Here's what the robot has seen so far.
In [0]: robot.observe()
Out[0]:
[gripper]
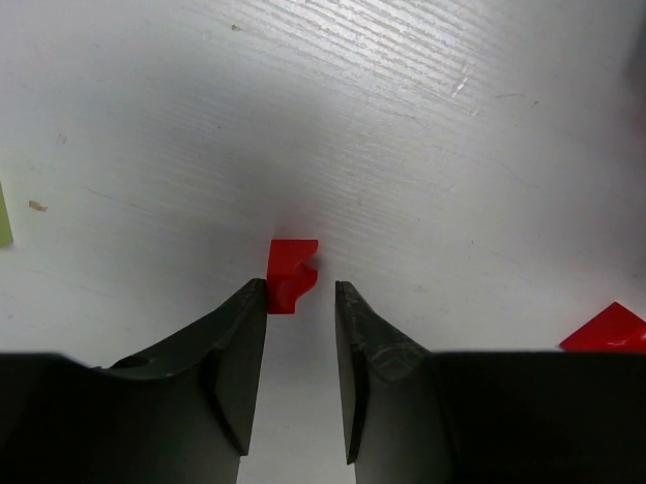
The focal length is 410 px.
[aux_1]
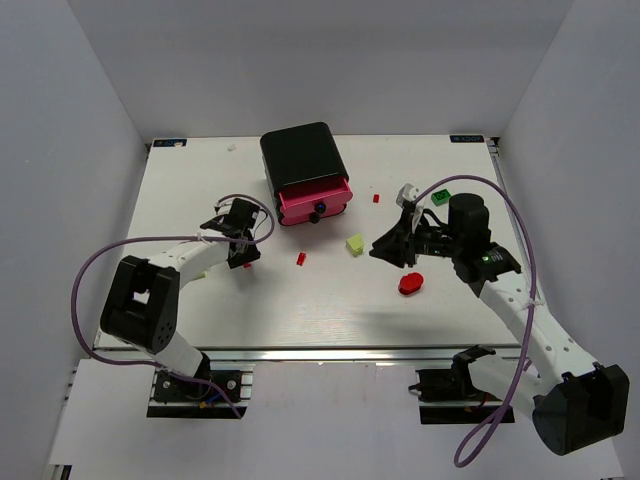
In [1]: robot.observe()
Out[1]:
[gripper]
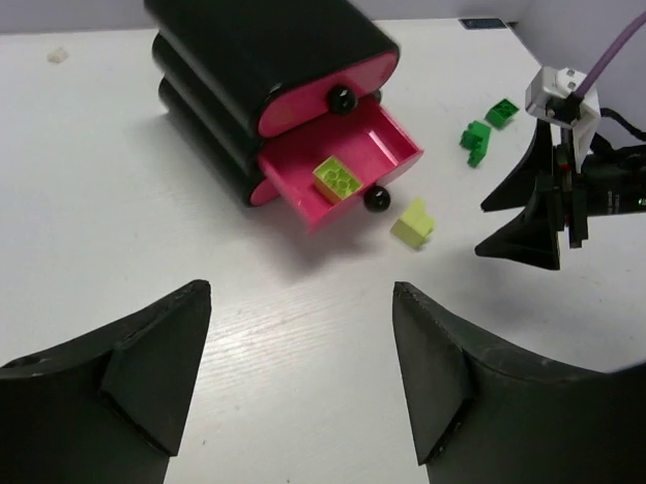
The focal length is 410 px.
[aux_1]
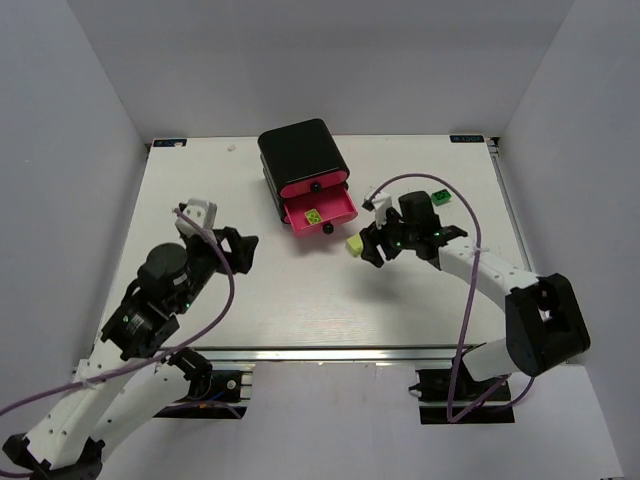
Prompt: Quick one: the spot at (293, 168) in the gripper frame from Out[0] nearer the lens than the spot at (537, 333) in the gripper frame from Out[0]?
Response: yes

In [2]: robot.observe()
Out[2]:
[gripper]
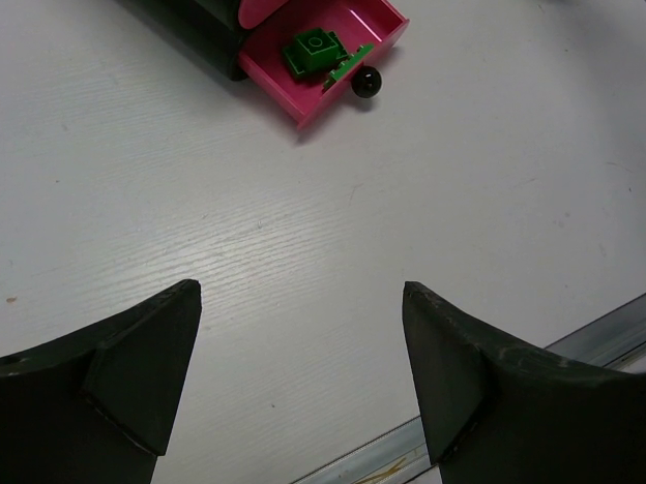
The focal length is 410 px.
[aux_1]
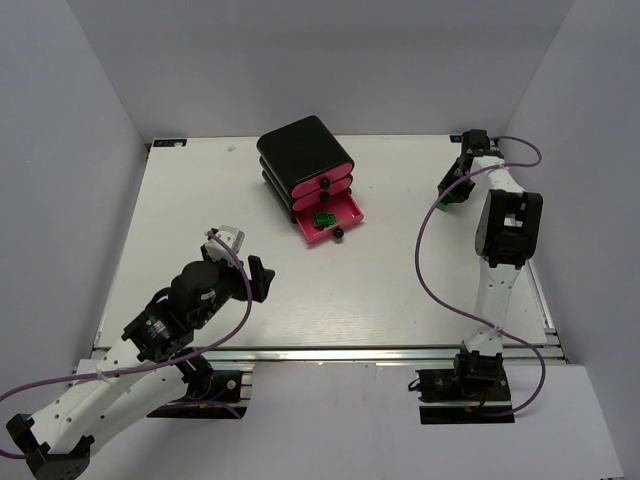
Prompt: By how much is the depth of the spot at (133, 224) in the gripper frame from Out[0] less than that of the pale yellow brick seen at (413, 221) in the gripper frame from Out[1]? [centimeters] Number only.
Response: 34.2

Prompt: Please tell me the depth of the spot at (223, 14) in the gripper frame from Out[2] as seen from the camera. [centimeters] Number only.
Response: 31.4

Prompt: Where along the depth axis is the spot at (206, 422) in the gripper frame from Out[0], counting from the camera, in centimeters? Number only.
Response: 7.2

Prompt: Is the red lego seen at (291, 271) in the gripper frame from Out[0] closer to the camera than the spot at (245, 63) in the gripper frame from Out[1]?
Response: yes

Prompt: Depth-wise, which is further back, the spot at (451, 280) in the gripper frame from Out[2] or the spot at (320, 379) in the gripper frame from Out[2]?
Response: spot at (451, 280) in the gripper frame from Out[2]

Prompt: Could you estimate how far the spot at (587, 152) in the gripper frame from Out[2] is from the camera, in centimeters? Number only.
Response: 47.6

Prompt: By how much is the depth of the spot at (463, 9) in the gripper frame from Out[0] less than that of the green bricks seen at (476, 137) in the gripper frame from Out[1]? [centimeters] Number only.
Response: 46.9

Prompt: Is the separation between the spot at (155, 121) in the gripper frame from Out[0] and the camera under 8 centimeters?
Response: no

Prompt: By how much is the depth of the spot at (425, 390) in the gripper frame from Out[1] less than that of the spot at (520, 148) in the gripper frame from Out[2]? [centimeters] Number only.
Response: 35.1

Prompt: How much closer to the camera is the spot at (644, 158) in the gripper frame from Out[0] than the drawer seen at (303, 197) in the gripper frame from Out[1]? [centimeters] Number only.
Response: 27.2

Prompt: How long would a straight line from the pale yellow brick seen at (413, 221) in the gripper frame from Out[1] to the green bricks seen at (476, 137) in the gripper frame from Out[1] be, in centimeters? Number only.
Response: 20.6

